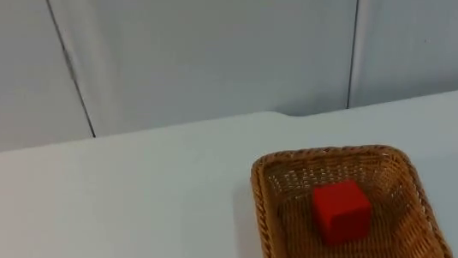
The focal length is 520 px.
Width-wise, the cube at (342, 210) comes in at 7 centimeters.
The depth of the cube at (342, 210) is 56 centimeters.
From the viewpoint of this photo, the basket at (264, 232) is 55 centimeters away.
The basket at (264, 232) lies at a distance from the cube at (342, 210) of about 9 centimeters.
